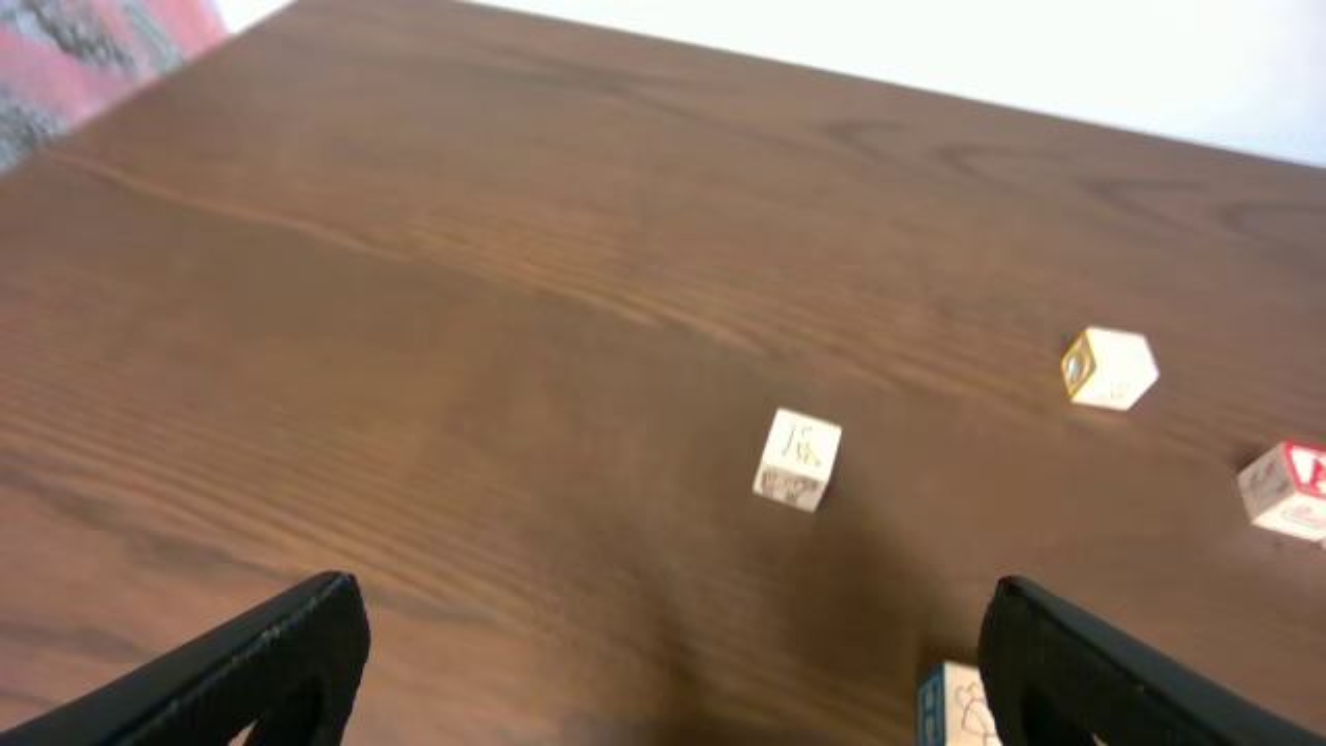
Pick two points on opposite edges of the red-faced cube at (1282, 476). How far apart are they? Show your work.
True size ≈ 4.1 cm
Edge pixels: (1282, 444), (1282, 531)
Apparent size = 531 - 444 = 87 px
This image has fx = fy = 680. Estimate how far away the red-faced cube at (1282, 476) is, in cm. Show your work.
Distance = focal length · true size / apparent size = 680 · 4.1 / 87 = 32.0 cm
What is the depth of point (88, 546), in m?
0.280
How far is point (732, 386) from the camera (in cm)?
35.3
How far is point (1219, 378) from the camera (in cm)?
37.8
